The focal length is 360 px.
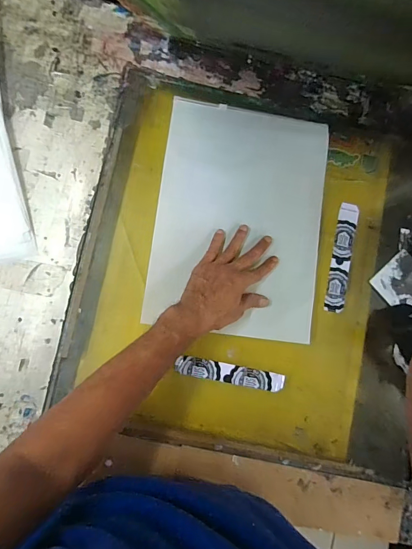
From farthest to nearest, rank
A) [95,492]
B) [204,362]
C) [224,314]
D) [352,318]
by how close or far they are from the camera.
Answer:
[352,318] → [204,362] → [224,314] → [95,492]

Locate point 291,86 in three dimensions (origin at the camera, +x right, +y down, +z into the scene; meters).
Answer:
(0.137, -0.301, 0.568)

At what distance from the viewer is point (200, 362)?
523 millimetres

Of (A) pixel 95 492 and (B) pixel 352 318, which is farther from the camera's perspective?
(B) pixel 352 318

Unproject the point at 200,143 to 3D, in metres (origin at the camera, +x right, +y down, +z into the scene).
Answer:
(-0.008, -0.198, 0.537)

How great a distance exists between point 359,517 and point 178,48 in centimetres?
74.9

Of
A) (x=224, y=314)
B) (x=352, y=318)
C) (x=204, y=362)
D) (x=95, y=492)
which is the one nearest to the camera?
(x=95, y=492)

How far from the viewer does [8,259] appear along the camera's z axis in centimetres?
51.6

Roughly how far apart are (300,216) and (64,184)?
356 millimetres

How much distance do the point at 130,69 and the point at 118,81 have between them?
0.028 metres

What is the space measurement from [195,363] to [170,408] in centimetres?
9.1

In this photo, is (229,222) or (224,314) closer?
(224,314)

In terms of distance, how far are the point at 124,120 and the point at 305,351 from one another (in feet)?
1.517

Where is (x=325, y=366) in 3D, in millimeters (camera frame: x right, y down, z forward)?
(195, 150, 586)

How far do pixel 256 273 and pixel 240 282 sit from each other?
47 millimetres

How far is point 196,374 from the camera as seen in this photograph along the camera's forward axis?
1.705 feet

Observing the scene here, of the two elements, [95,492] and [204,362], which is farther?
[204,362]

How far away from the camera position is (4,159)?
1.703 feet

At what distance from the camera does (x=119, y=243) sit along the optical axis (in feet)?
1.878

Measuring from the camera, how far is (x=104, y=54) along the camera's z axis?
550 millimetres

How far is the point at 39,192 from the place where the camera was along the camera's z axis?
20.73 inches

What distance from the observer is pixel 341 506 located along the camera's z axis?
51.6 cm

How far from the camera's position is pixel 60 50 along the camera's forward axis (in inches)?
21.42
